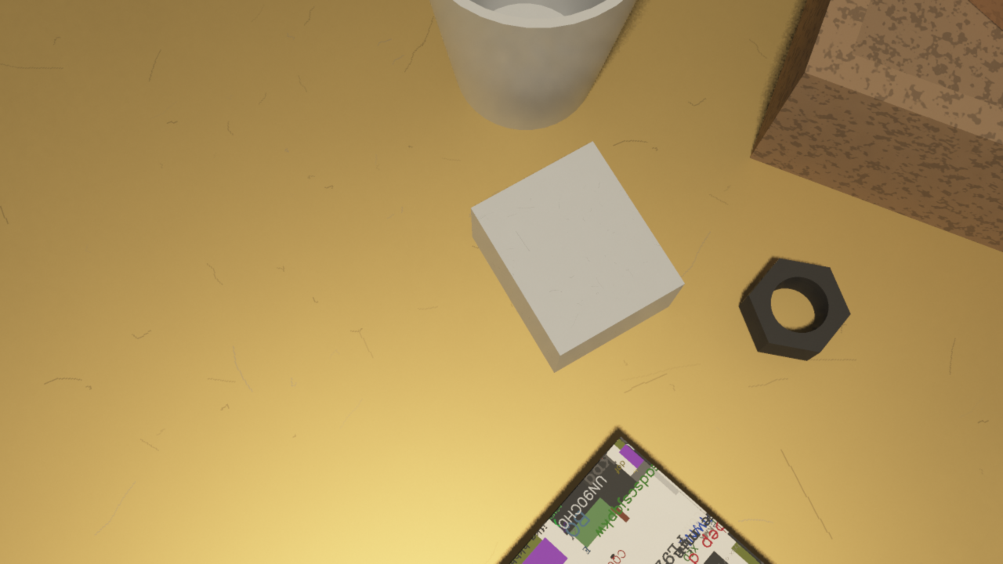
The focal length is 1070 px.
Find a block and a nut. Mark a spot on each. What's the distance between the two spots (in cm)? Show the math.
Block: at (574, 256), depth ≈ 37.0 cm
Nut: at (820, 298), depth ≈ 39.2 cm
Difference in the image plane ≈ 9.3 cm
Depth difference = 39.2 - 37.0 = 2.2 cm
Total distance = √(difference in the image plane² + depth difference²) = √(9.3² + 2.2²) = 9.6 cm
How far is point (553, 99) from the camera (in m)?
0.39
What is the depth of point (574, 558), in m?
0.35
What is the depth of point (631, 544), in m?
0.36
